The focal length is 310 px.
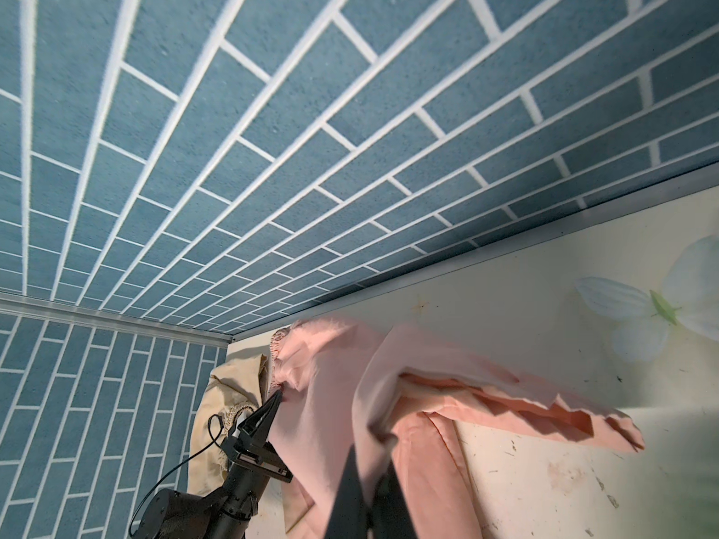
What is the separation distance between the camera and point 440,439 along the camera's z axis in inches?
13.53

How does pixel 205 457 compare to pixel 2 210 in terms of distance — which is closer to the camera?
pixel 2 210

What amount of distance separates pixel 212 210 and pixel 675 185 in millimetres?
461

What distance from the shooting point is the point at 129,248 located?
0.444 m

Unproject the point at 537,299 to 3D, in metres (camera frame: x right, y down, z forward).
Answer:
(0.192, 0.031, 0.330)

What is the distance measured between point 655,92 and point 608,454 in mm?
262

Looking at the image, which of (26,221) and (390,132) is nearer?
(390,132)

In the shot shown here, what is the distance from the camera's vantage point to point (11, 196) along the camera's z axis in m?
0.340

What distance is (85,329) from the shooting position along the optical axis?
2.327ft

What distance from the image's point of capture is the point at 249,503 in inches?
15.91

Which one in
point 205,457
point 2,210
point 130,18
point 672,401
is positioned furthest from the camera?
point 205,457

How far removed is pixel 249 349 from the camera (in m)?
0.761

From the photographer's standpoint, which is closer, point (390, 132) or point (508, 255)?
point (390, 132)

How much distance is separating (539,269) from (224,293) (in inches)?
20.73

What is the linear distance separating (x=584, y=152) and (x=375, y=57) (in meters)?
0.191

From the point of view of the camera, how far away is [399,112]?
0.237 meters

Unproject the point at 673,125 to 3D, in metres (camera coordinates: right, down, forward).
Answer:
(0.235, -0.102, 0.231)

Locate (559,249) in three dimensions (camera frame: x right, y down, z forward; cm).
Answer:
(21.5, -2.0, 33.0)

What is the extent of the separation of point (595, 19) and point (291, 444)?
0.462m

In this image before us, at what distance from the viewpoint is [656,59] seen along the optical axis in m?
0.190

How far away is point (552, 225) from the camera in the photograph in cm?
34.5

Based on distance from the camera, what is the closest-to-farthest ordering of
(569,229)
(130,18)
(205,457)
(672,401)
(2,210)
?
(130,18)
(672,401)
(569,229)
(2,210)
(205,457)

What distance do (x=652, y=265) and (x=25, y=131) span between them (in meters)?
0.543
